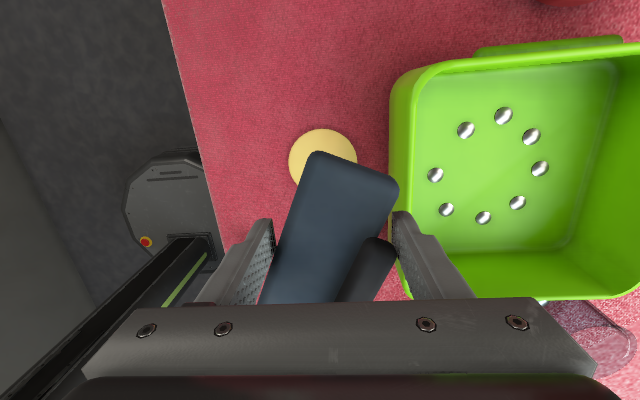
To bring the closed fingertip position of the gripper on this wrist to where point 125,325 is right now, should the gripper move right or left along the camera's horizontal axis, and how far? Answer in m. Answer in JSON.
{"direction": "left", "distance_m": 0.060}

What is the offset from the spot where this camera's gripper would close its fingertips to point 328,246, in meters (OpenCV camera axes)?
(-0.003, 0.007, -0.018)

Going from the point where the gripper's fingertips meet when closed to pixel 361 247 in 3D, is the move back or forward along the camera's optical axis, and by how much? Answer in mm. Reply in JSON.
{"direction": "back", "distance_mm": 22}

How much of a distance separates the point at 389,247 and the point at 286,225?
0.055 meters

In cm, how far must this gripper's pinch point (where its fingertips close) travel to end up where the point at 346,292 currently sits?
3.7

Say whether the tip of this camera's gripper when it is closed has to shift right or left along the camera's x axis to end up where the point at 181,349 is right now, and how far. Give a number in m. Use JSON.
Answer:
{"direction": "left", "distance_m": 0.040}

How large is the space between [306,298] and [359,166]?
0.083 meters

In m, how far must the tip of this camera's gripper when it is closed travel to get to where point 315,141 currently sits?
0.236

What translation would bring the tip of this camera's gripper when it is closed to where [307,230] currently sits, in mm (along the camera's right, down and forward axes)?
(-14, -2, -21)

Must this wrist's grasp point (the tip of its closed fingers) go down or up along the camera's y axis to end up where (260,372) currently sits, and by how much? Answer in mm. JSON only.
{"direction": "down", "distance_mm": 20}

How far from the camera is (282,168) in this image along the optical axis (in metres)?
0.401

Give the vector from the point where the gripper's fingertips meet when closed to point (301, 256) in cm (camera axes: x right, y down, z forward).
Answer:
(-1.7, 1.3, -1.5)

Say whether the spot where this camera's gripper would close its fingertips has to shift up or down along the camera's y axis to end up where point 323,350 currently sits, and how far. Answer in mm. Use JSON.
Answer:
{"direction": "down", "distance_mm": 16}

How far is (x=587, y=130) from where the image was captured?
0.350m

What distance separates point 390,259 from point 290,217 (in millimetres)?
55

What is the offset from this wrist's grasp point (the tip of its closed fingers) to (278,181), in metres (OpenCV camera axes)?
(-0.070, -0.046, 0.246)

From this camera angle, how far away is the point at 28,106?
46.07 inches

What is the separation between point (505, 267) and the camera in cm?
38.6

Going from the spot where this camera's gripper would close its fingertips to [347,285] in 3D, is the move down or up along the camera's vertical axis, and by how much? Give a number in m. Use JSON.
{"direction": "down", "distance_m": 0.028}

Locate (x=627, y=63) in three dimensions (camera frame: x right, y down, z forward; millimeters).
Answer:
(351, -156, 307)
